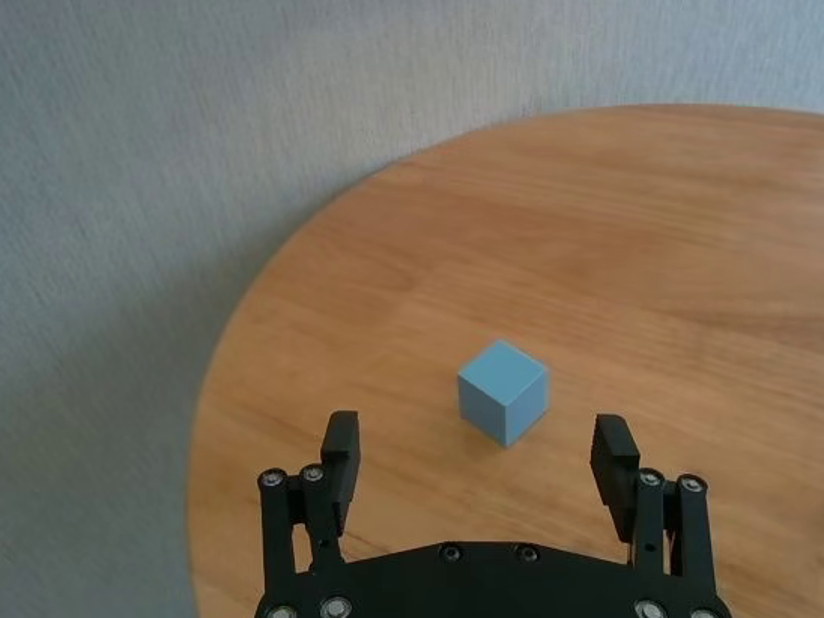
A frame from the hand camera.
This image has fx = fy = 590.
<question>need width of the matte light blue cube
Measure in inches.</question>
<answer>1.6 inches.</answer>
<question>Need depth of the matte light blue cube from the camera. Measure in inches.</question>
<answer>10.3 inches.</answer>
